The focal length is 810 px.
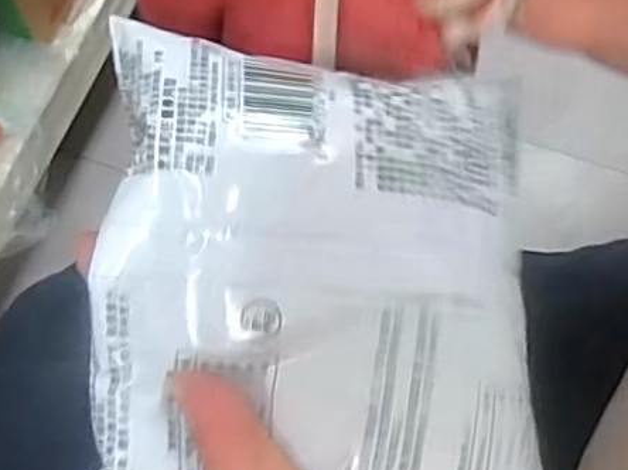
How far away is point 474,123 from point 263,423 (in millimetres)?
99

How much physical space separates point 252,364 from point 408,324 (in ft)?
0.13

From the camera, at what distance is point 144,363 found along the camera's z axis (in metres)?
0.19

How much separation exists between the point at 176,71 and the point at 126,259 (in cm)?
5.1

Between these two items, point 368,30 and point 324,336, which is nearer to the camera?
point 324,336

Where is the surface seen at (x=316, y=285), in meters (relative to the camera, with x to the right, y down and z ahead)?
(0.000, 0.012, 0.197)

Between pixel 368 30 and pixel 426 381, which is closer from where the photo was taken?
pixel 426 381

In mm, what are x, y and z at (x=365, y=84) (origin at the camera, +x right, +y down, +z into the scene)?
(14, -40, 218)

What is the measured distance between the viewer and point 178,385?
0.19 m

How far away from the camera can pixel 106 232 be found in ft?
0.64

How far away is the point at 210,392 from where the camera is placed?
0.19 metres

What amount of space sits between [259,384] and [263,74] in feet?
0.26

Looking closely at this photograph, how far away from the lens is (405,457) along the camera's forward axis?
19.0 centimetres

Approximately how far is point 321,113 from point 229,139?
0.084 feet

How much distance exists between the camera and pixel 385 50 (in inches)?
9.65

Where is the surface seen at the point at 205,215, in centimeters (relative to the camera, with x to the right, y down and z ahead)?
(-2.6, -0.5, 19.4)

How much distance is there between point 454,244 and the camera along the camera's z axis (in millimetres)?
207

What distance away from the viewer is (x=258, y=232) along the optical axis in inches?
7.71

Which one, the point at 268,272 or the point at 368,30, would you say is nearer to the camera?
the point at 268,272

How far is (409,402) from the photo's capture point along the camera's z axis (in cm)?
19.2

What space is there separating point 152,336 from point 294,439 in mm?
44
